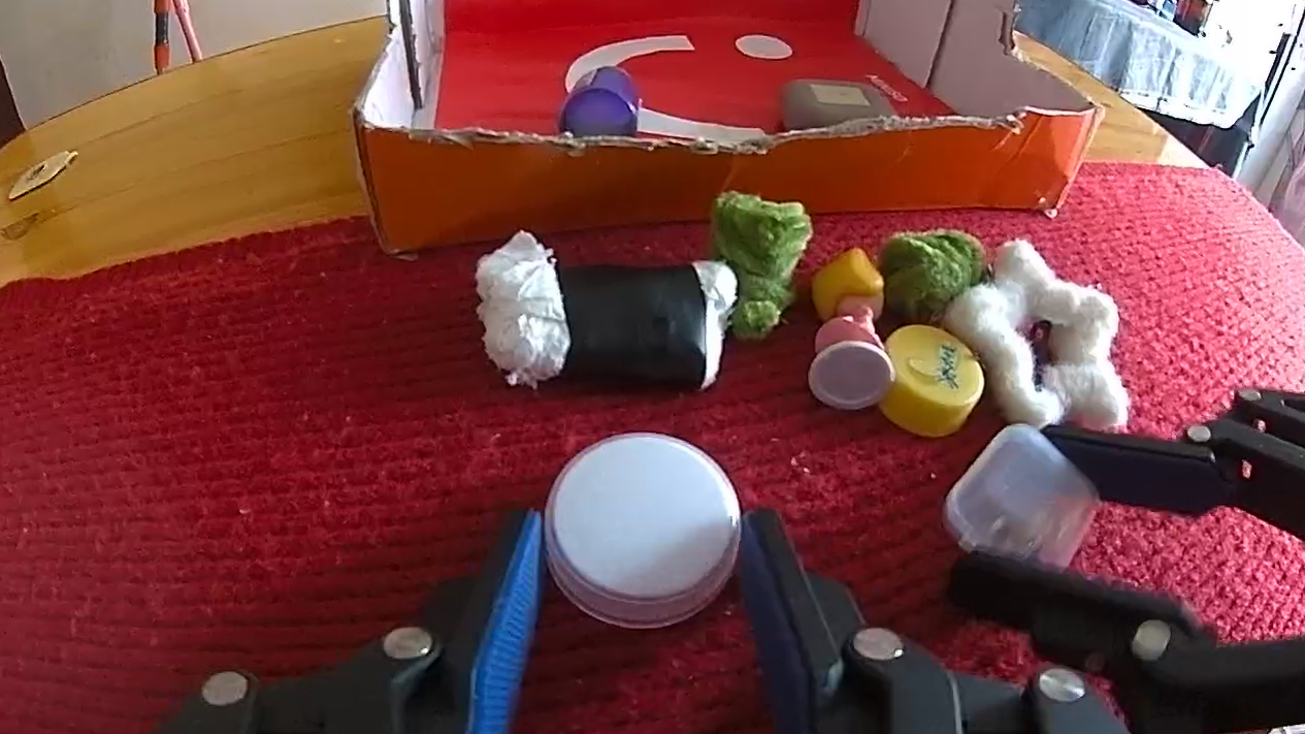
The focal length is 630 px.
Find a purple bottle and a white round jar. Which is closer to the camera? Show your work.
Purple bottle: pixel (601, 112), depth ≈ 19.6 cm
White round jar: pixel (643, 543), depth ≈ 11.4 cm
Depths: 11.4 < 19.6
Closer to the camera: white round jar
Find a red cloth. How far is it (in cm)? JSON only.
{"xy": [228, 435], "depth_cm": 13.5}
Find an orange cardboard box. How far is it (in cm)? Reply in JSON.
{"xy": [723, 177], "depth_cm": 17.2}
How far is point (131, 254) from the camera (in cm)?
19.0
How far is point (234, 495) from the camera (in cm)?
12.4
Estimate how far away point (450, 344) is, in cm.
16.0
